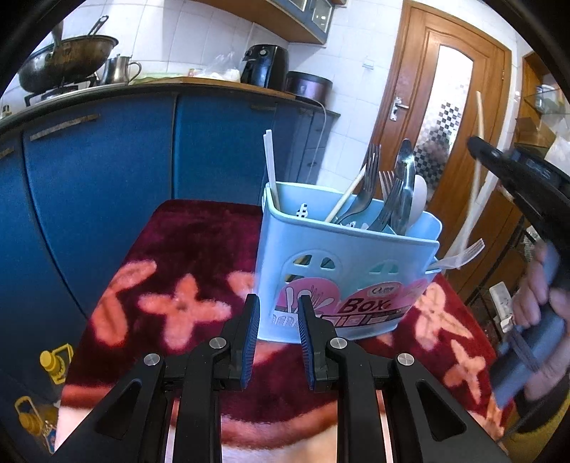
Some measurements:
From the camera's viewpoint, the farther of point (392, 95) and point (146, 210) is point (392, 95).
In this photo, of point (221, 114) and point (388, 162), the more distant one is point (388, 162).
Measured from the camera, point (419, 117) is 104 cm away.
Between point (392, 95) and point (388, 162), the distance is 48 cm.
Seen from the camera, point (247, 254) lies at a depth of 31 cm.
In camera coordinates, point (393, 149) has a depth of 124 cm.
